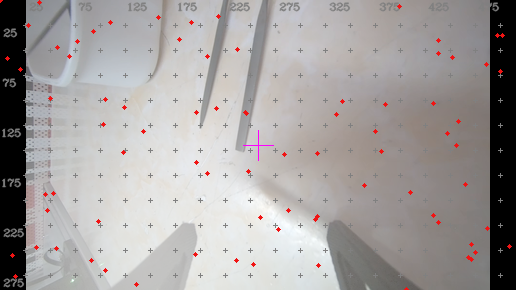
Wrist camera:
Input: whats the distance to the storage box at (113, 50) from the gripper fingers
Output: 17.3 centimeters
